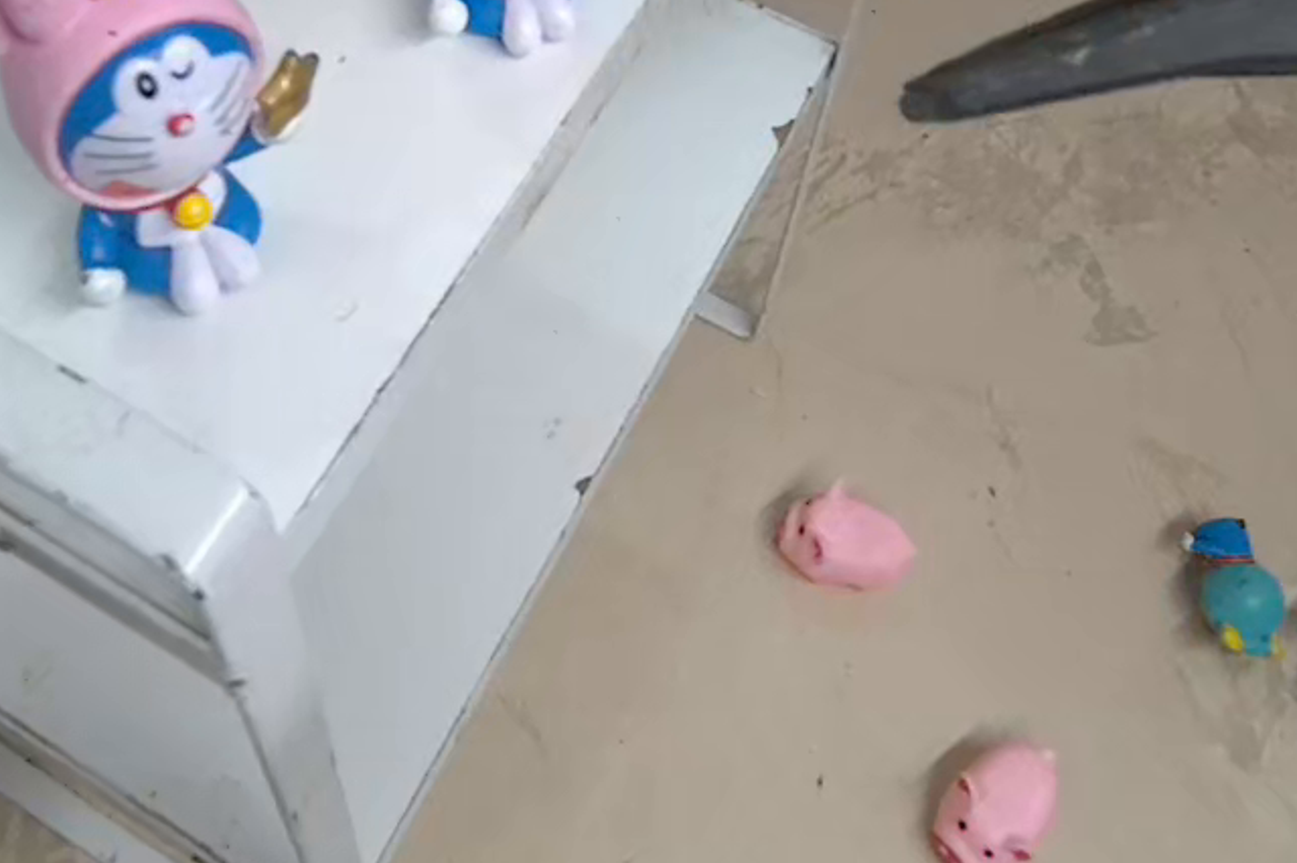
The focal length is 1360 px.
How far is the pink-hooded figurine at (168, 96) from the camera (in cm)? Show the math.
True size ≈ 2.8 cm
Opposite edges: (38, 162), (262, 49)
Size in the image = √((262 − 38)² + (162 − 49)²) = 251 px
Depth = focal length × true size ÷ size in the image = 1360 × 2.8 ÷ 251 = 15.2 cm
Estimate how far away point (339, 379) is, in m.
0.175
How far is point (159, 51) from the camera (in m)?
0.150
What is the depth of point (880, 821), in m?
0.477
